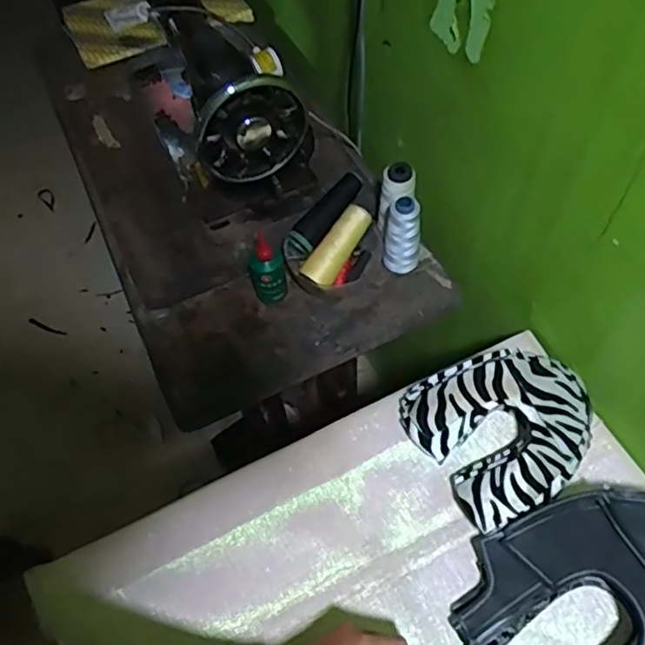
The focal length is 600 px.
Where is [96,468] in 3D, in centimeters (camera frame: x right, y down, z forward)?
(-73.6, 47.6, 195.8)

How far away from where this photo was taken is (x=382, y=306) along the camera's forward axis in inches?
30.33

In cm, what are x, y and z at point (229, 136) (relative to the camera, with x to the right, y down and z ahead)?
(-11.0, -22.0, 71.0)

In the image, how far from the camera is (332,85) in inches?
40.91

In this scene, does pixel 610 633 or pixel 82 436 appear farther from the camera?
pixel 82 436

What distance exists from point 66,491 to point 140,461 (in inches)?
11.16

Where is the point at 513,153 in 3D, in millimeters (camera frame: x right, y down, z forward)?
(207, -184, 654)

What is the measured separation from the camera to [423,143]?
2.697 ft

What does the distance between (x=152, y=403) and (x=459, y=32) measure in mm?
1455

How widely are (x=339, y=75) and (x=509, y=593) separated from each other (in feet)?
2.68

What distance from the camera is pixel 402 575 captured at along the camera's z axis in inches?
23.72

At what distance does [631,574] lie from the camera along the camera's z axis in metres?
0.52

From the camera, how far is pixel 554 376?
624mm

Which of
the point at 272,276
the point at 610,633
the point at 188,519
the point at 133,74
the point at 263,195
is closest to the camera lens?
the point at 610,633

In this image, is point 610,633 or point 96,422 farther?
point 96,422

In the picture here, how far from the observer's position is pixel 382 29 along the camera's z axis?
77.8 centimetres

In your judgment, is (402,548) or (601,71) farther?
(402,548)

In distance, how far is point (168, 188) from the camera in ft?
2.94

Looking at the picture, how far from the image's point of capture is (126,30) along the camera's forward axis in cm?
109.5

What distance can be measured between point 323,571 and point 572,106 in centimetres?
50.4

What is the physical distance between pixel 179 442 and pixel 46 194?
96.2 centimetres

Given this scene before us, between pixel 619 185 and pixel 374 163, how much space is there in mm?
484

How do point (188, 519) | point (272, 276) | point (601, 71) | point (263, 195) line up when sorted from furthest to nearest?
point (263, 195) > point (272, 276) > point (188, 519) > point (601, 71)
